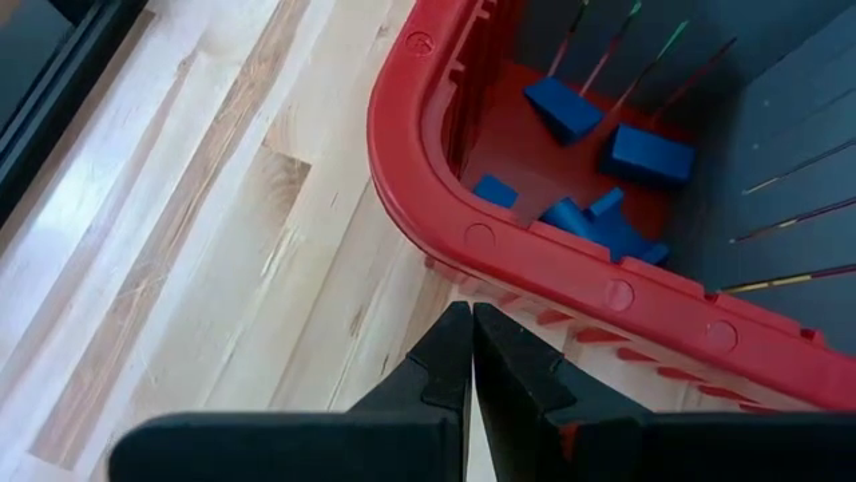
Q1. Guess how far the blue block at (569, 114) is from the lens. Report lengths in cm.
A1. 34.0 cm

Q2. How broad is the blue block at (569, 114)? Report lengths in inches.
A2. 1.3 in

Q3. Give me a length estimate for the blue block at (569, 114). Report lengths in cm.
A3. 5.9 cm

